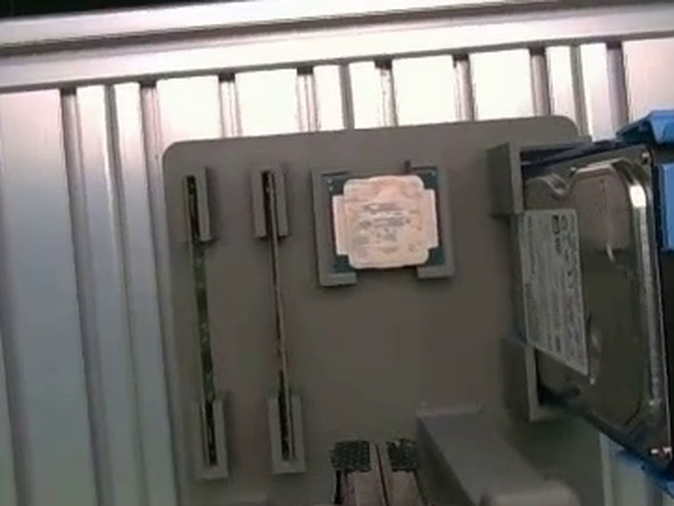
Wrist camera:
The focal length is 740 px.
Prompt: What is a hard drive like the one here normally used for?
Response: Storing computer data

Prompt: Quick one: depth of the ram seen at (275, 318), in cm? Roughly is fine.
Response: about 36 centimetres

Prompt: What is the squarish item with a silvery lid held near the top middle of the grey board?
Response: It is a computer processor chip.

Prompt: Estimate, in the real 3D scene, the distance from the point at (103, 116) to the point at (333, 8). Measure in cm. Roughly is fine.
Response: about 13 centimetres

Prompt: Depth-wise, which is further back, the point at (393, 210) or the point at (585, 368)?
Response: the point at (393, 210)

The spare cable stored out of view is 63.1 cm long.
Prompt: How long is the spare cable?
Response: The spare cable is 63.1 cm long.

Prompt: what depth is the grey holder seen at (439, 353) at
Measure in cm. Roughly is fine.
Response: about 37 centimetres

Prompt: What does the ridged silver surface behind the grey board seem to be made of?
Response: Metal, likely aluminium

